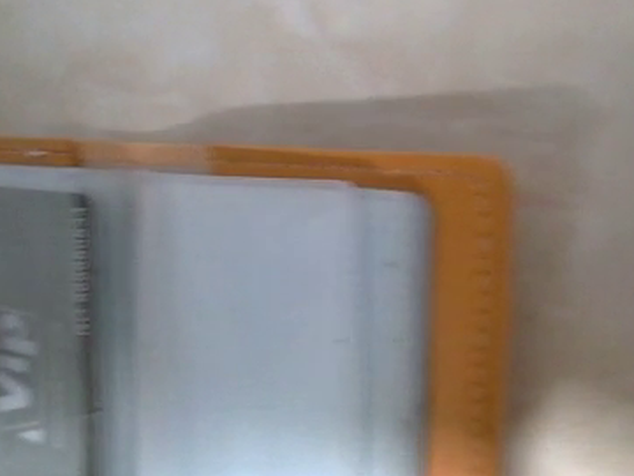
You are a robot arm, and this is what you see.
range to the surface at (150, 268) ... 14 cm
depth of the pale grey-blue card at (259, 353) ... 13 cm
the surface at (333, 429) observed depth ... 12 cm
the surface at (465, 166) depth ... 11 cm
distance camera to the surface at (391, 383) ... 11 cm
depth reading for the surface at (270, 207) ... 12 cm
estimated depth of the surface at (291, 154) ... 13 cm
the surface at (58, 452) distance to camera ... 16 cm
